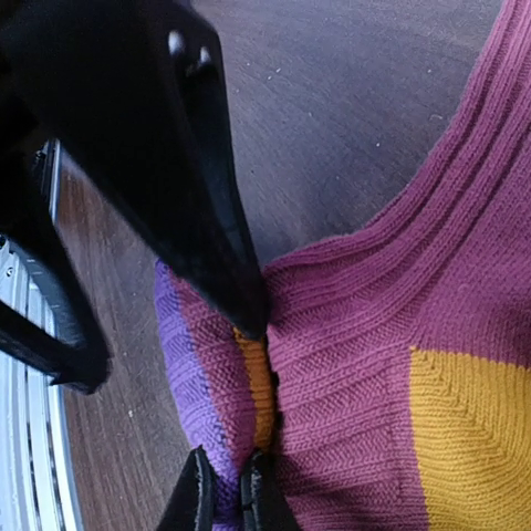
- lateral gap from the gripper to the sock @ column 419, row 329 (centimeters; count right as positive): 4.3
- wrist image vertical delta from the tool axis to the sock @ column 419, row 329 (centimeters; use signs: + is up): 4.3
